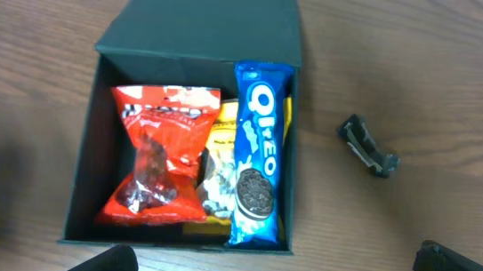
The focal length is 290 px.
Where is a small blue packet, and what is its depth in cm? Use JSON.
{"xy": [262, 76], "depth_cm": 27.1}
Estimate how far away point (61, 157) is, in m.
0.33
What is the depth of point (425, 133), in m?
0.37
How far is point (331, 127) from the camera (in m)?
0.36
